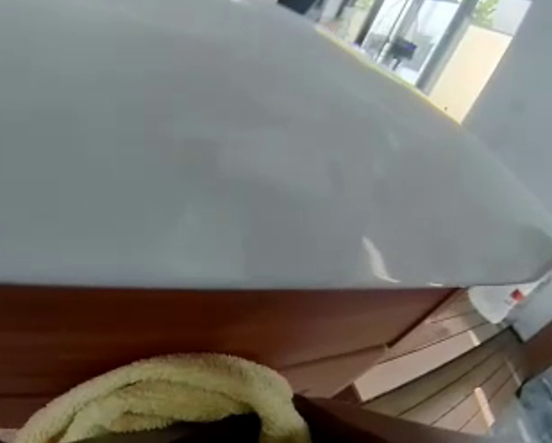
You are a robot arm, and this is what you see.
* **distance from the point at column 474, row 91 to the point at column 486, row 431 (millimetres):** 2932
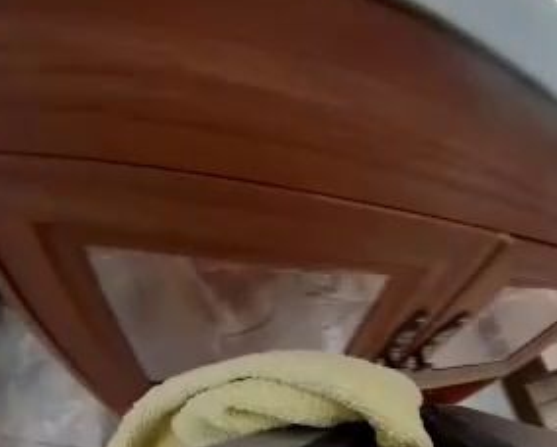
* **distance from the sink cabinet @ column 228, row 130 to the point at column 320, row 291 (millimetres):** 106
